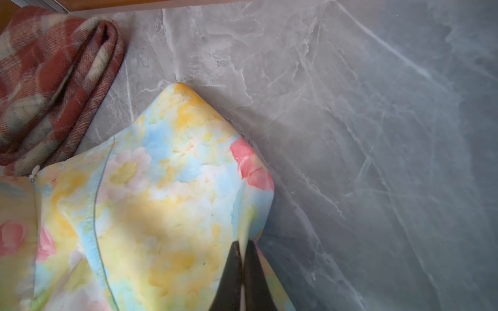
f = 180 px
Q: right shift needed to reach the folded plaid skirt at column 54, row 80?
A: Nope
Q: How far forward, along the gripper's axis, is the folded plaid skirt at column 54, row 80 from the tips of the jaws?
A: Approximately 6.1in
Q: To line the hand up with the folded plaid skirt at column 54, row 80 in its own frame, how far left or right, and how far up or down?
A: 8.5in to the left / 2.5in up
